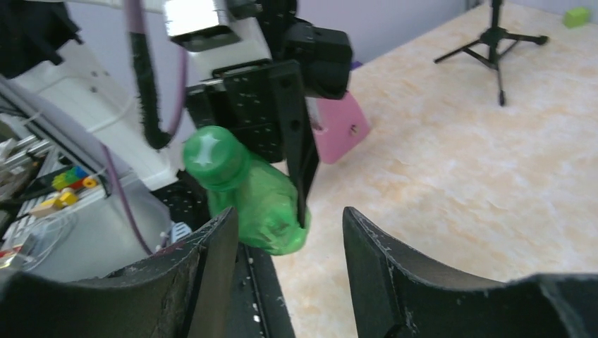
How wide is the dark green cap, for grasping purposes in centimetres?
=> ~3.5 centimetres
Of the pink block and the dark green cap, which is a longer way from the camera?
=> the pink block
